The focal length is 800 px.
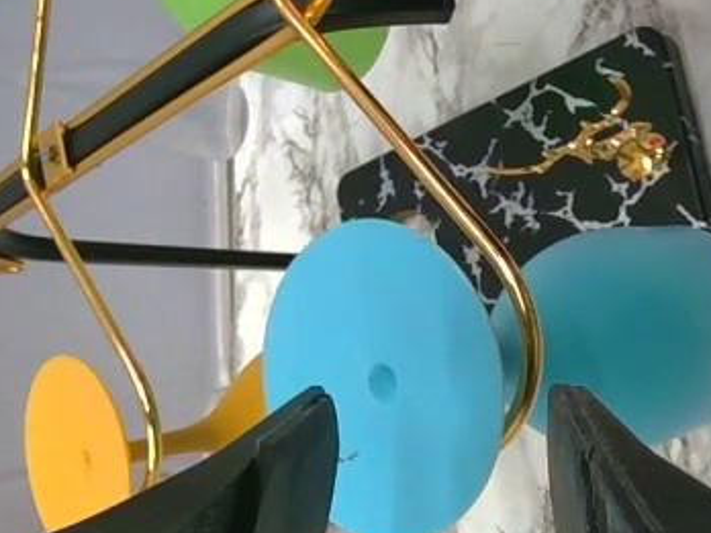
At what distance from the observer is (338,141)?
62.1 centimetres

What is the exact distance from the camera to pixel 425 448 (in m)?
0.175

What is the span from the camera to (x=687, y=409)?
24.2 centimetres

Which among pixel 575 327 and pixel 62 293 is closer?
pixel 575 327

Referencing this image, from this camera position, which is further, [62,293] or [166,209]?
[166,209]

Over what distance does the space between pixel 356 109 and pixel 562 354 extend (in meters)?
0.419

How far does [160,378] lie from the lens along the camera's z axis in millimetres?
712

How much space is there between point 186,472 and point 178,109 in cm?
17.2

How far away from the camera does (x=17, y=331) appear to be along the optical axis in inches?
25.15

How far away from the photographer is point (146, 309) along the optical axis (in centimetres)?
70.7

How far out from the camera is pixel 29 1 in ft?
2.161

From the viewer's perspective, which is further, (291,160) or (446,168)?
(291,160)

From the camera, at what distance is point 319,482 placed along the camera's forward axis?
5.22 inches

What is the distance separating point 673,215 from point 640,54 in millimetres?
89

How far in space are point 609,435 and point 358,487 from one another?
0.093 m

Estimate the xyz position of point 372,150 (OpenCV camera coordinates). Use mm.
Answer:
(14, -84, 592)

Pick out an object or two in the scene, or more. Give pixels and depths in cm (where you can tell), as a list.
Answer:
- blue glass (656, 325)
- rack (456, 211): 17.2 cm

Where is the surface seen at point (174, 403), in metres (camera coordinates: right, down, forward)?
(-0.154, 0.119, 0.719)
